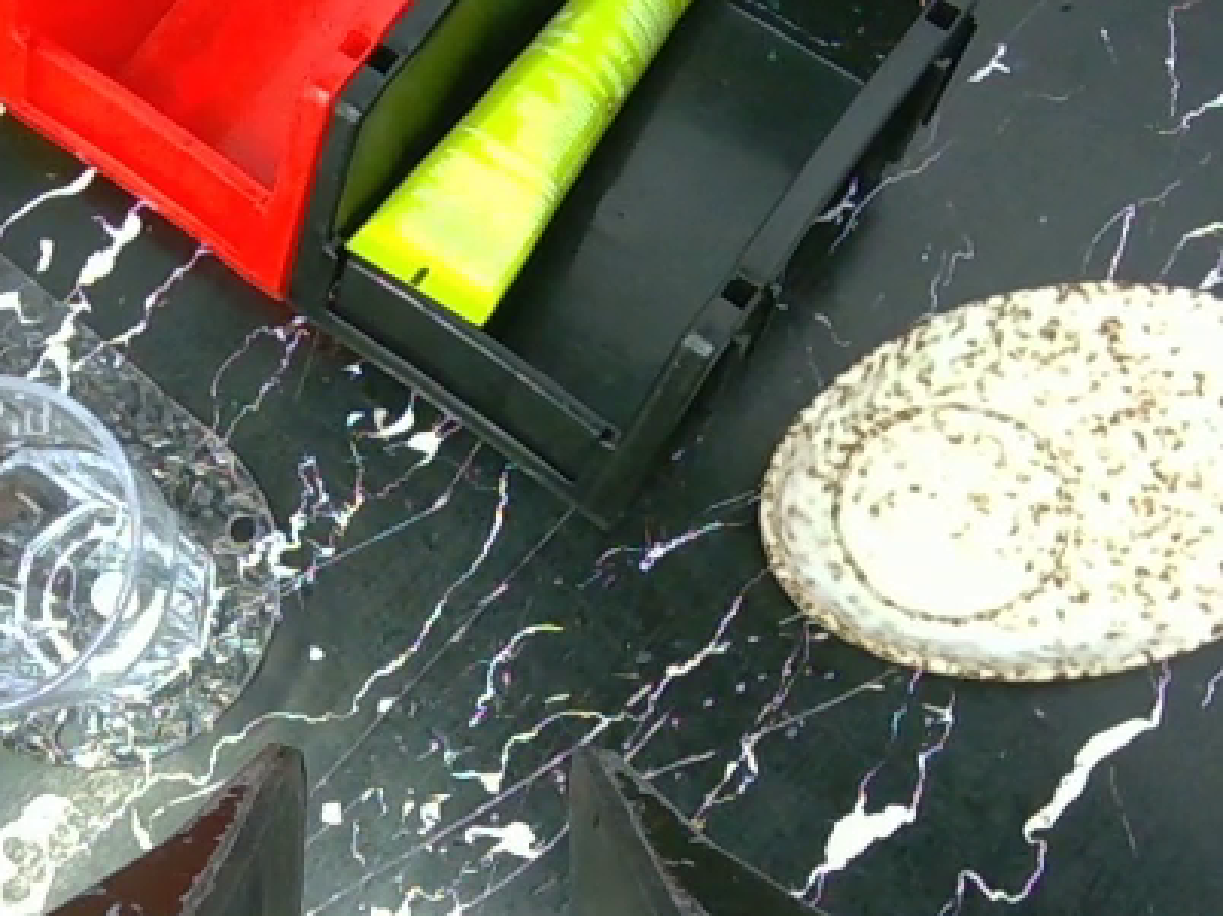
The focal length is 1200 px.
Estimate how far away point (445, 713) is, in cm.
36.2
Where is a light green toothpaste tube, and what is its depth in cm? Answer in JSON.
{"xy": [460, 226], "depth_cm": 33.7}
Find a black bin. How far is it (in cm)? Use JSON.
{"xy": [792, 83], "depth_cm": 37.7}
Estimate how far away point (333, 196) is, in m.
0.324
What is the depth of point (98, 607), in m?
0.368
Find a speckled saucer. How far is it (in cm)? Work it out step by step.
Position in the image: (1069, 479)
Endpoints: (1045, 290), (1082, 675)
Apparent size = √((1082 − 1045)² + (675 − 290)²) = 387 px
Real size ≈ 11.5 cm
Distance from the camera = focal length × real size / apparent size = 1200 × 11.5 / 387 = 35.7 cm
